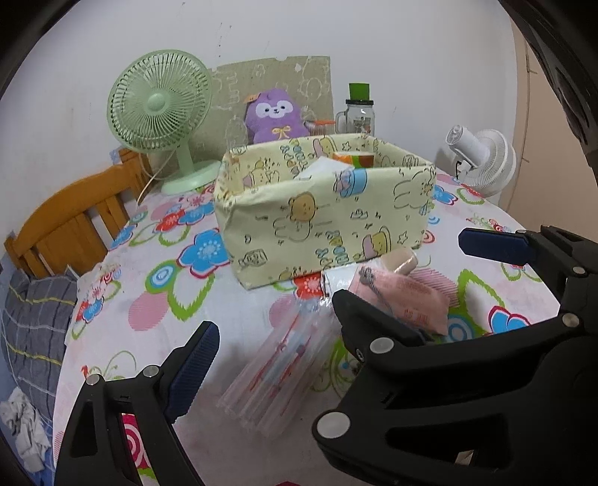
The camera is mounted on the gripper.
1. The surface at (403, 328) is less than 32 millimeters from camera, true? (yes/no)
no
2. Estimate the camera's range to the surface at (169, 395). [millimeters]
62 millimeters
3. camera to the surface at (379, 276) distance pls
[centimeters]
18.5 centimeters
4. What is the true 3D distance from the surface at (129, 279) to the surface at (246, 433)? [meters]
0.246 meters
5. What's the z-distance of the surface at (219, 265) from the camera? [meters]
0.246 meters
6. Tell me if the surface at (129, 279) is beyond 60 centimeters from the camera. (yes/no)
no
